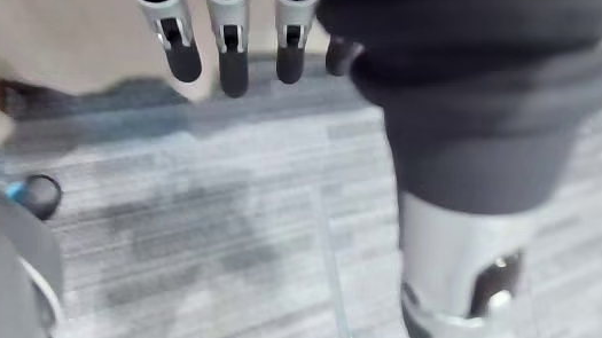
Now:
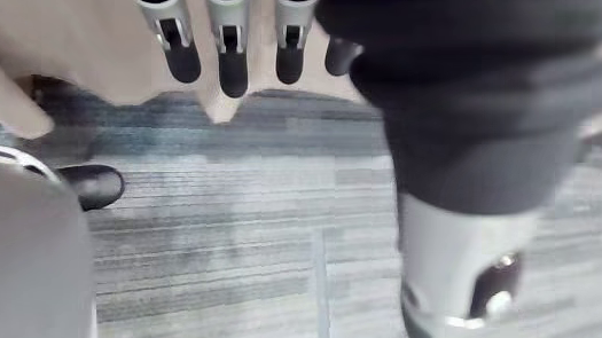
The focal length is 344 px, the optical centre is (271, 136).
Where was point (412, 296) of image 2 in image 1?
on the gripper
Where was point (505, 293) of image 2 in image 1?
on the gripper
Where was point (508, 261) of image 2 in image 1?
on the gripper
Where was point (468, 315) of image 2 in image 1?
on the gripper
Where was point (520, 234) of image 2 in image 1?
on the gripper
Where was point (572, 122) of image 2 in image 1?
on the gripper
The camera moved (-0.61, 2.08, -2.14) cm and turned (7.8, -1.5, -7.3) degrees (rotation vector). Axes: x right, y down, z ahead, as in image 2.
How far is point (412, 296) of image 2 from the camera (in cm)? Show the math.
Match in image 1: it moves with the camera, so can't triangulate
Estimated depth ≈ 9.3 cm
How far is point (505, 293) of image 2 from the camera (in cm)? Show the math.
Match in image 1: it moves with the camera, so can't triangulate
Estimated depth ≈ 8.2 cm
